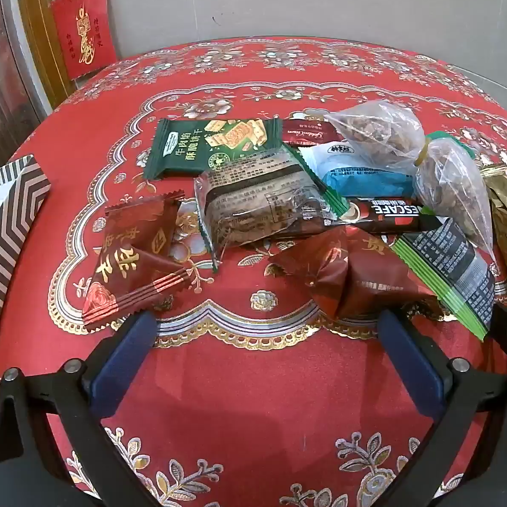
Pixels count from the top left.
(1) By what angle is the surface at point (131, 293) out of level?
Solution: 36°
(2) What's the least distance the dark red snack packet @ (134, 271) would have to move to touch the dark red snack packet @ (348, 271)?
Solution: 3.8 centimetres
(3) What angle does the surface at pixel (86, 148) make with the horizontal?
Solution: 0°
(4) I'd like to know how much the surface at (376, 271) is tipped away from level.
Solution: 10°
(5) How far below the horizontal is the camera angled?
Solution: 58°
